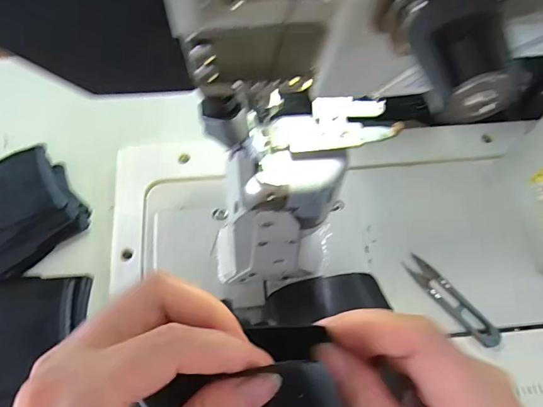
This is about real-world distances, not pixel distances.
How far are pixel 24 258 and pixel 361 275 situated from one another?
12.44 inches

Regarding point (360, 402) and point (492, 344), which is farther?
point (492, 344)

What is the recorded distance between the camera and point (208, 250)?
1.266 ft

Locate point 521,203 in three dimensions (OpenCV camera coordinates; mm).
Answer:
(245, 0, 397)

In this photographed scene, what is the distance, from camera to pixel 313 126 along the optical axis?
0.773 ft

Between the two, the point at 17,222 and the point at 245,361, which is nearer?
the point at 245,361

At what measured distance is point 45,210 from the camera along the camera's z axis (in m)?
0.394

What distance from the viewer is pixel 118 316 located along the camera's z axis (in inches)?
6.15

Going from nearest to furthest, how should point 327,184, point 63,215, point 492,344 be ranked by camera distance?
point 327,184 < point 492,344 < point 63,215

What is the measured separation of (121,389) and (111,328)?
0.091ft

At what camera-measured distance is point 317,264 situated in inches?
14.84

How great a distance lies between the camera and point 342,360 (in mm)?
171

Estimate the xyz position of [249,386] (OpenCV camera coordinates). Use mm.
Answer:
(-9, 70, 155)

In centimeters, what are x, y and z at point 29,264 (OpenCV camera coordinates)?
(-23.2, 5.9, 38.9)

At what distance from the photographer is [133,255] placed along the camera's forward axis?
39.2cm

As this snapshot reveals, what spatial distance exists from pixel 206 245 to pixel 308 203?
0.173m

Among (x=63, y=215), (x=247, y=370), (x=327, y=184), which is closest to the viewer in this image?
(x=247, y=370)

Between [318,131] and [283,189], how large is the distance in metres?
0.040

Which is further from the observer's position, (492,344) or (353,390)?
(492,344)

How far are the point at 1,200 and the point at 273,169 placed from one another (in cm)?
31.4

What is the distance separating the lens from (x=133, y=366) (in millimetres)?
136

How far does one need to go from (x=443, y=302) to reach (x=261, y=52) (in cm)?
32.0

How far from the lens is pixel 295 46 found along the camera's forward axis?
13.4 centimetres
